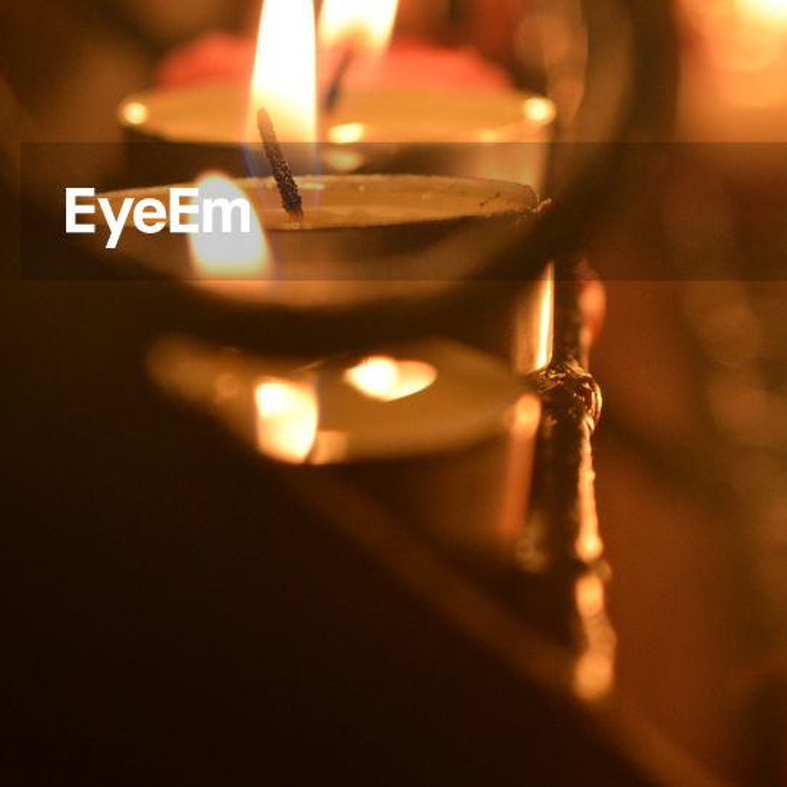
Report the longest visible dimension of the white candle seen at (376, 251). Answer in inches.
Approx. 1.4 in
Let me check the distance from the white candle seen at (376, 251) to the blurred candle seen at (342, 55). Answer in inches.
Approx. 1.7 in
